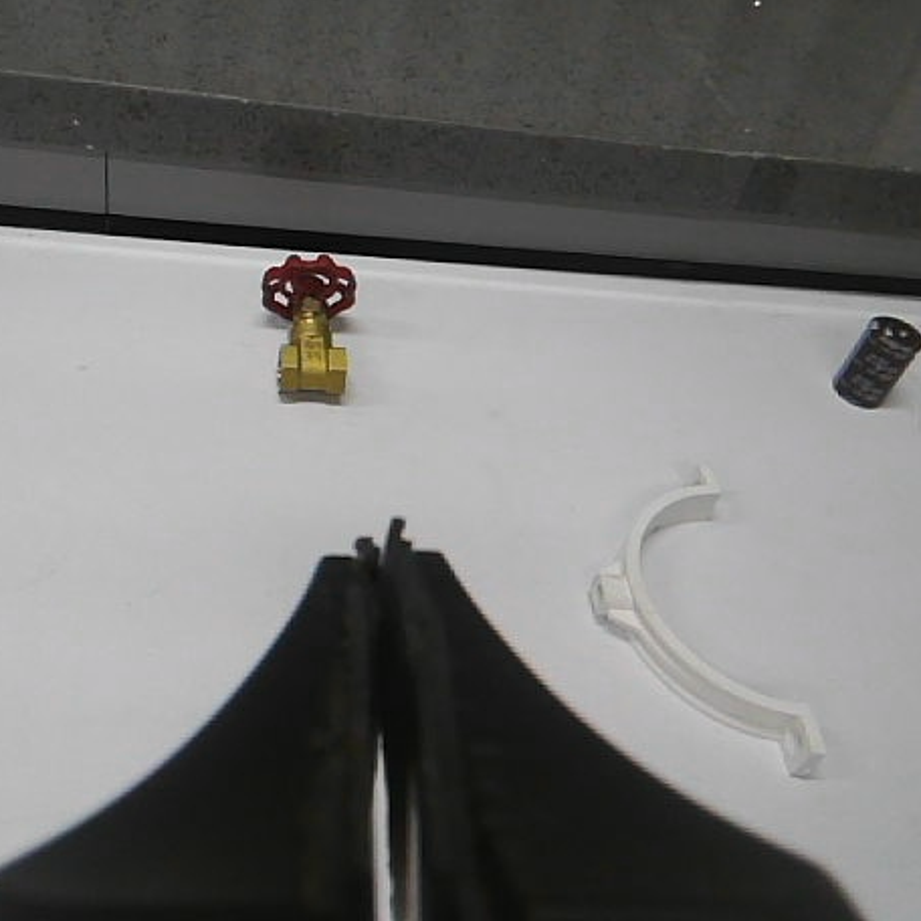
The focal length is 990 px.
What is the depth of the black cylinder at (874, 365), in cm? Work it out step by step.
Actual span ~ 5.2 cm
Edges: (851, 401), (903, 322)
Span in the image = sqrt((903 - 851)**2 + (401 - 322)**2) = 95 px
Depth = focal length * actual span / span in the image = 990 * 5.2 / 95 = 54.2 cm
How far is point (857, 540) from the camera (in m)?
0.50
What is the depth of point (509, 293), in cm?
61.1
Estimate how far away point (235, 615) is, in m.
0.41
